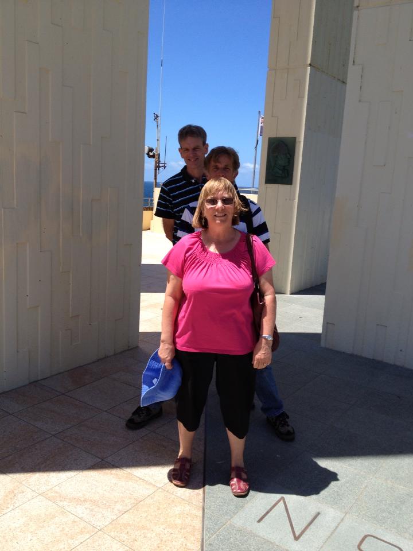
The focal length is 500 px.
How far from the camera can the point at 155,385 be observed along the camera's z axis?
2670 millimetres

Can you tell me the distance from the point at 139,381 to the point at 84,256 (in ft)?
3.76

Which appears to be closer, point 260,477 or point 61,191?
point 260,477

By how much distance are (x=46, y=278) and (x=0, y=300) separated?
405 mm

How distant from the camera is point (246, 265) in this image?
254 cm

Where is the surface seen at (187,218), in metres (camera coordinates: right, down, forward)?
(-0.11, -0.33, 2.94)

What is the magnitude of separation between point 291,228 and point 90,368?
166 inches

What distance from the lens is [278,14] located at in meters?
7.23

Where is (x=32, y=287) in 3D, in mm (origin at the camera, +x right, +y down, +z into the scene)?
(-1333, 90, 3844)

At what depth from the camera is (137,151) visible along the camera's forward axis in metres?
4.59

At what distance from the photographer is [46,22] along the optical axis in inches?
143

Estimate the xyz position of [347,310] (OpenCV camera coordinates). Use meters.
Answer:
(1.42, 0.35, 5.05)

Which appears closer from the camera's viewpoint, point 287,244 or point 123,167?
point 123,167

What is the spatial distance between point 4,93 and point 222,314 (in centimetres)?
226

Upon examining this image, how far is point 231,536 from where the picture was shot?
93.4 inches

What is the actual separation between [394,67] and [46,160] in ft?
10.3

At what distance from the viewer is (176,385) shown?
2.65 metres

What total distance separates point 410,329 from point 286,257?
3172 millimetres

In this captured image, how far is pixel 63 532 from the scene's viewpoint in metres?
2.35

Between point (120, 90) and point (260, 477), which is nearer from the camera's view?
point (260, 477)

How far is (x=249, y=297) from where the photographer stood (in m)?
2.51

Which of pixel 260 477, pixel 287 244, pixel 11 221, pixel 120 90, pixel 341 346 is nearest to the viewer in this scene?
pixel 260 477

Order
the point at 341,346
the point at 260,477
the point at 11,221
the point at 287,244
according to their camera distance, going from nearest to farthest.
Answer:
the point at 260,477, the point at 11,221, the point at 341,346, the point at 287,244
